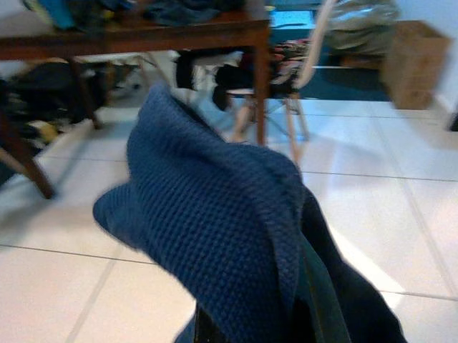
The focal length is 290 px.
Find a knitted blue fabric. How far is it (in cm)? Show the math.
Pixel: (209, 205)
Edge pixels: (180, 280), (258, 147)
Apparent span = √((258 − 180)² + (280 − 147)²) = 154 px
Physical span ≈ 3.4 cm
Distance = focal length × physical span ÷ apparent span = 290 × 3.4 ÷ 154 = 6.4 cm
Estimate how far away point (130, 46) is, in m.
0.869
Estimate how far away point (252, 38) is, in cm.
84.5
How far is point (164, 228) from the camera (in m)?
0.061
